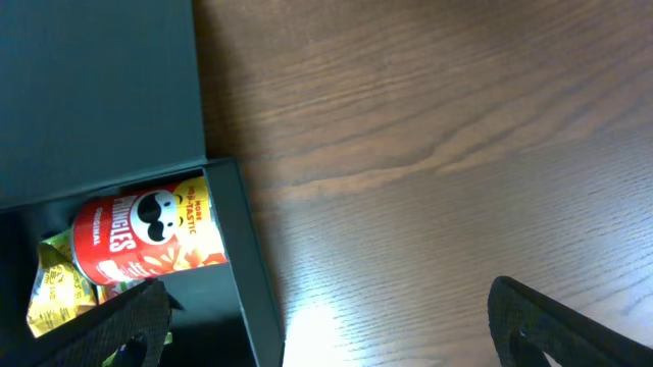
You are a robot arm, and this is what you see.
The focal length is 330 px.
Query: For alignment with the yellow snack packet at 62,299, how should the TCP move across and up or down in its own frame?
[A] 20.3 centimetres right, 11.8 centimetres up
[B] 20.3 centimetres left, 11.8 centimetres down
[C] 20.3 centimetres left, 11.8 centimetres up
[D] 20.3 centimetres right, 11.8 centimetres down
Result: [B]
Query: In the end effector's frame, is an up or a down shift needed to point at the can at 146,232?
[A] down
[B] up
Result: [A]
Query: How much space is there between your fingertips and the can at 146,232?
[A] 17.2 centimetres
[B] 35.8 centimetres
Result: [A]
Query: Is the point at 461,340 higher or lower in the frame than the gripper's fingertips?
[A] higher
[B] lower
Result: [B]
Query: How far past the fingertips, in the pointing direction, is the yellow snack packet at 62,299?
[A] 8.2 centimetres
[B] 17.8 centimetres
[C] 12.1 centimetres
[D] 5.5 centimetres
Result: [C]
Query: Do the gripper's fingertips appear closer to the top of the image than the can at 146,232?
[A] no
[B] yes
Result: [A]
